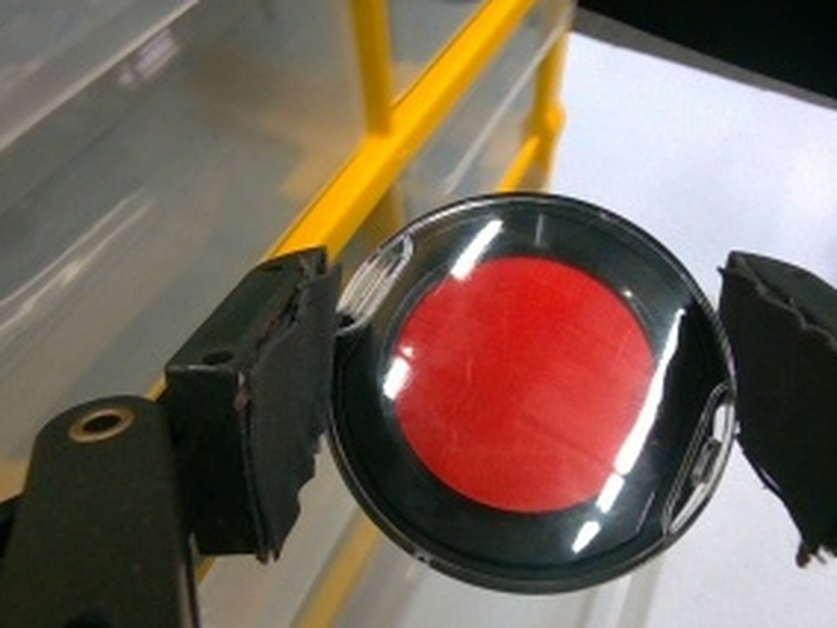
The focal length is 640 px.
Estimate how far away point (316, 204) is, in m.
0.154
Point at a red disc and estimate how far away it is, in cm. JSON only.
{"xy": [520, 367], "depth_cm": 8.8}
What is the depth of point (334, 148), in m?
0.155
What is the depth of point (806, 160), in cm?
47.3
